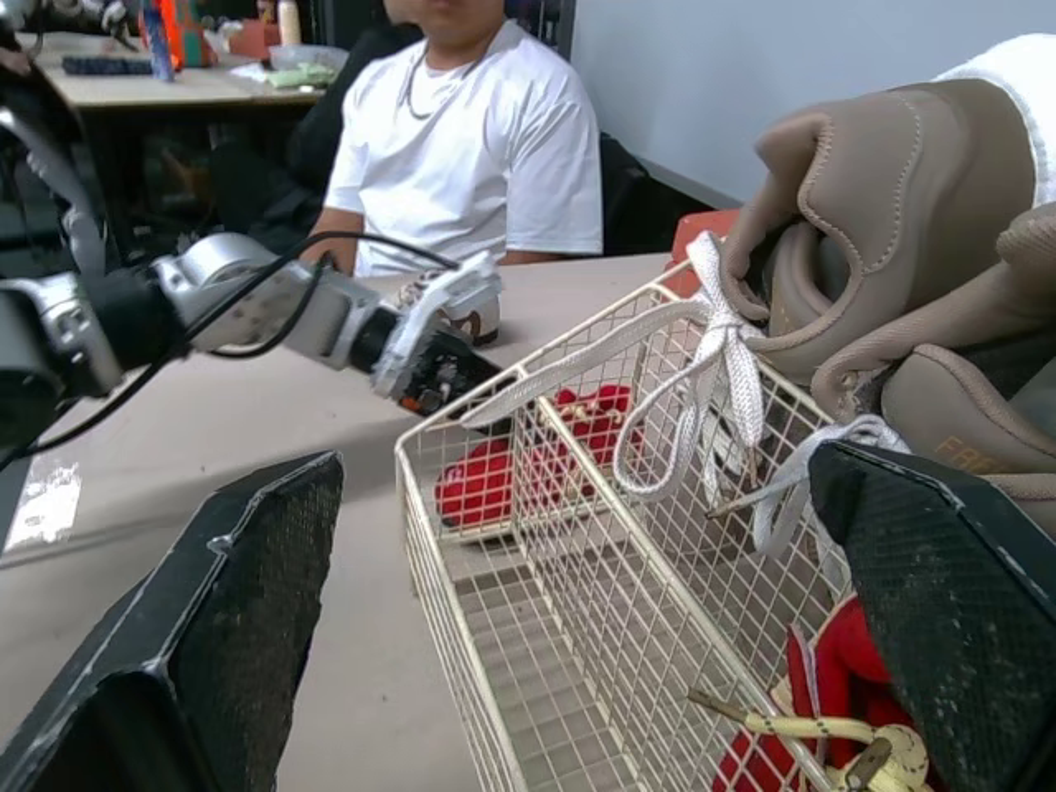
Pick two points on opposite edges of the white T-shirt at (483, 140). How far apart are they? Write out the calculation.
Physical size: about 39.8 cm
Opposite edges: (339, 148), (598, 135)
Size in pixels = sqrt((598 - 339)^2 + (148 - 135)^2) = 259 px
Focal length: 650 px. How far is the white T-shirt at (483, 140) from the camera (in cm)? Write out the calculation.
Distance = focal length * physical size / size in pixels = 650 * 39.8 / 259 = 99.9 cm
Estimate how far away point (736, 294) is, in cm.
26.2
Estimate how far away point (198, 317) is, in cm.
36.4
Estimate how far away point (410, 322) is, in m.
0.409
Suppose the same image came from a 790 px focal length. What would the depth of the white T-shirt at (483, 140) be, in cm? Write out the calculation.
Distance = focal length * physical size / size in pixels = 790 * 39.8 / 259 = 121.4 cm
